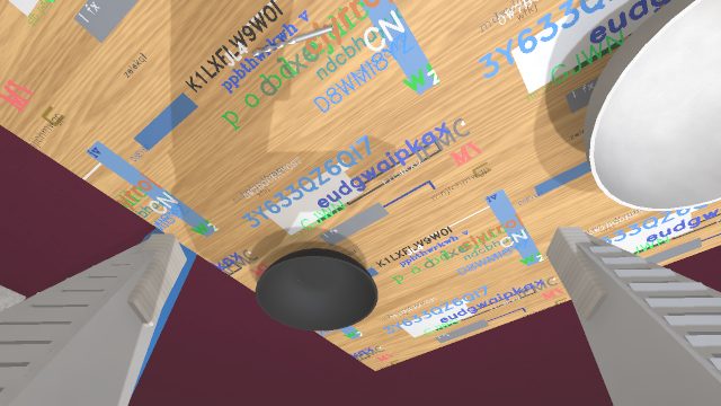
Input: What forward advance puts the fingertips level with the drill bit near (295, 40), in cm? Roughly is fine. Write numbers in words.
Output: Twenty-two centimetres.
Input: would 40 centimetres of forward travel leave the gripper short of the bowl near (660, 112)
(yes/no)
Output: No.
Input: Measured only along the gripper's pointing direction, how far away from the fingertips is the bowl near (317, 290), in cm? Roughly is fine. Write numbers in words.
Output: Twenty-one centimetres.
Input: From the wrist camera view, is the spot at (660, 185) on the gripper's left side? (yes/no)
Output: No.
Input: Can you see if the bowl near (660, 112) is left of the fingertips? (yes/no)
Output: No.
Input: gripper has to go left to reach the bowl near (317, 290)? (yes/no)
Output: Yes.
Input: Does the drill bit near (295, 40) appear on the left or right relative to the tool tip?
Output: Left.
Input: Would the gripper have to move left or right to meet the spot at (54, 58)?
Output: Left.
